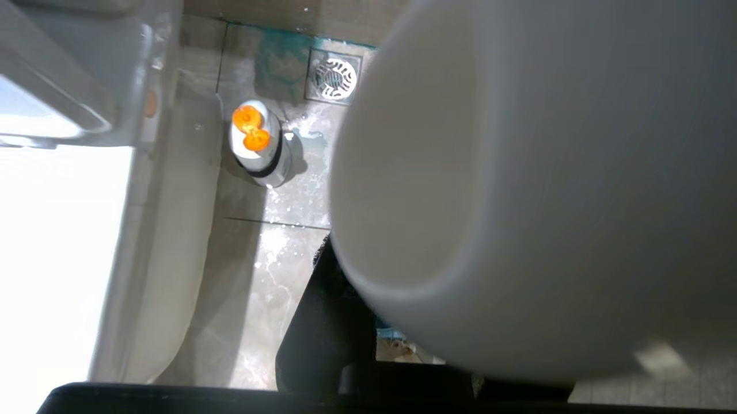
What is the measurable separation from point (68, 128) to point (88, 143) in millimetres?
46

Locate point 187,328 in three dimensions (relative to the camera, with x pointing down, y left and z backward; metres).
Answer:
(0.215, 0.322, -0.653)

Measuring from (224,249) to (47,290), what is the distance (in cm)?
42.7

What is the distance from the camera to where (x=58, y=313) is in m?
0.252

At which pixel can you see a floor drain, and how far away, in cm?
(332, 77), 73.9 cm

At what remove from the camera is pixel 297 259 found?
0.691m

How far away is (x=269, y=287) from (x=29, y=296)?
0.442 meters

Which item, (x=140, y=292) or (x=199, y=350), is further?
(x=199, y=350)

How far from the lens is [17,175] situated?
0.251m

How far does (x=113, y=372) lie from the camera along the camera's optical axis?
0.278 meters

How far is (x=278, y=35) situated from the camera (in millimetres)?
735

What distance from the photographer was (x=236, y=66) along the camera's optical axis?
0.716 metres

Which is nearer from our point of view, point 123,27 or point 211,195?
point 123,27

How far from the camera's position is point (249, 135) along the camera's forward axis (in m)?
0.423

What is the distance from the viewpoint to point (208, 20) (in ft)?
2.338

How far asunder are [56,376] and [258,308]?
42.9 centimetres

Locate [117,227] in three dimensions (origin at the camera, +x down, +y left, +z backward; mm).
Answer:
(15, 178, -261)

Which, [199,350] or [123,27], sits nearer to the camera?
[123,27]
